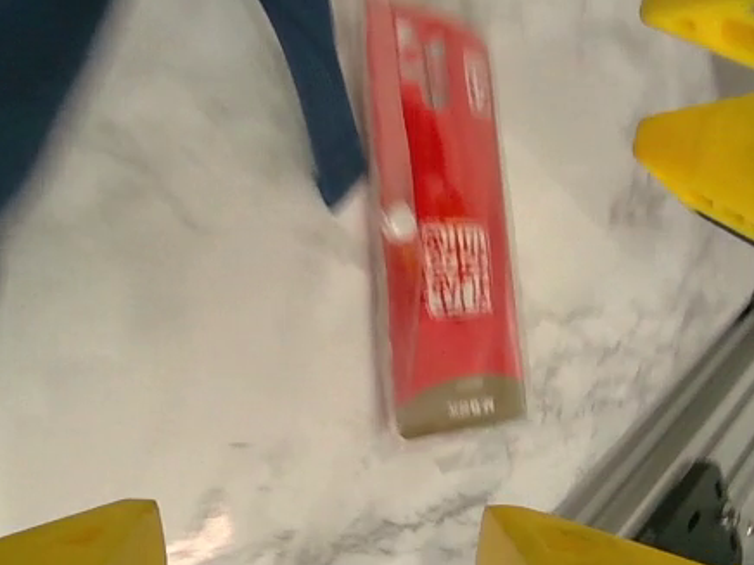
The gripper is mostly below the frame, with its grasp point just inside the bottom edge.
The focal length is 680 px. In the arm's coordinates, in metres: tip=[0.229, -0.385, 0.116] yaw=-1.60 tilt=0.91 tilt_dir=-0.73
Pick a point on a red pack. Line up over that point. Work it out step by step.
Red pack: at (440, 206)
Going straight down, the gripper lands at: (73, 482)
Gap right in the image ≈ 0.130 m
Gap up in the image ≈ 0.097 m
Image right, in the arm's axes = (cos(yaw), sin(yaw)) = (cos(-1.60), sin(-1.60)) = (-0.029, -1.000)
Image up, in the arm's axes = (-sin(yaw), cos(yaw)) = (1.000, -0.029)
Move = gap right × image right + gap up × image up = 0.130 × (-0.029, -1.000) + 0.097 × (1.000, -0.029) = (0.093, -0.133) m
Goal = tip + move = (0.229, -0.385) + (0.093, -0.133) = (0.322, -0.518) m
Length of the move = √(0.093² + (-0.133)²) = 0.162 m
Lined up before the move (within 0.02 m)? 0.162 ≥ 0.02, so no
